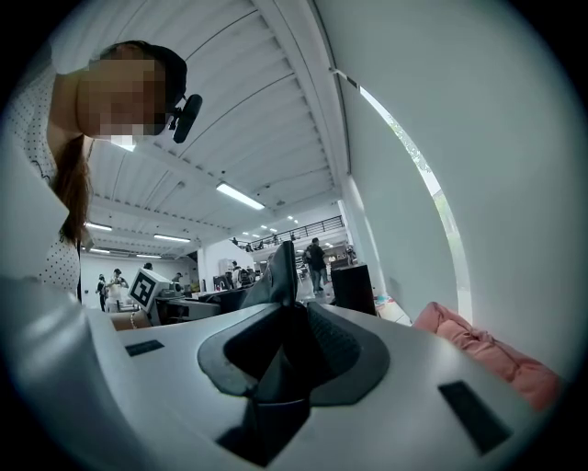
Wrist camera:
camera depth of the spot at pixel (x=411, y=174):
0.57 metres
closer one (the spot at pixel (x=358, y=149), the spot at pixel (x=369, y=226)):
the spot at pixel (x=358, y=149)
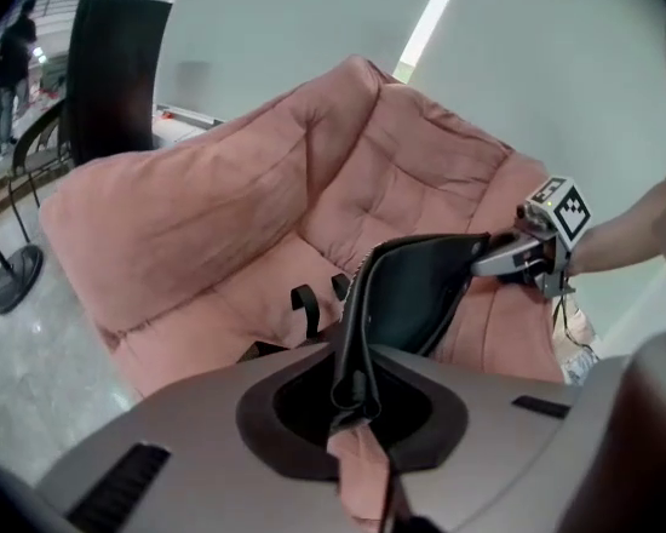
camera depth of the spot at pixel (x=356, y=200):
0.41 metres
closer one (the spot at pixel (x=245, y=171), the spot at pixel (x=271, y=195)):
the spot at pixel (x=245, y=171)
